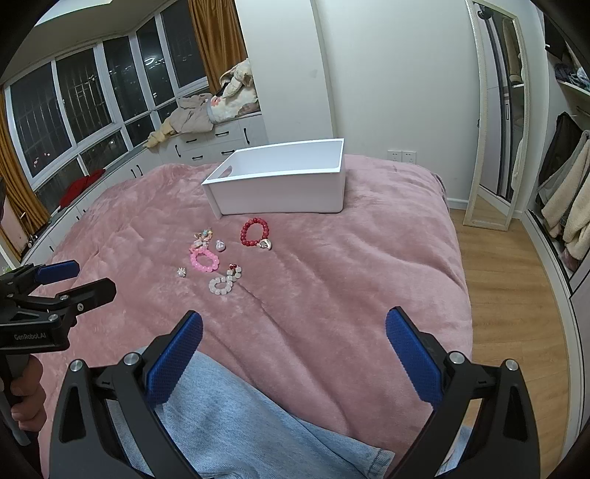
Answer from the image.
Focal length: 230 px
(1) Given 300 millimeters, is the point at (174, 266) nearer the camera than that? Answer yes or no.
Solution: No
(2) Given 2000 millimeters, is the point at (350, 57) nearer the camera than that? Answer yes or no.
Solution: Yes
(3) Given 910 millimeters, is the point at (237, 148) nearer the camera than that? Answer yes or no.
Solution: No
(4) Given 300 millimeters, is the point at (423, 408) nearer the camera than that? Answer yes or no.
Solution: Yes
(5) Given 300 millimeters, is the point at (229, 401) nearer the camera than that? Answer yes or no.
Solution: Yes
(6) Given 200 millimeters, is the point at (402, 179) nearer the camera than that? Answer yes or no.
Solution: No
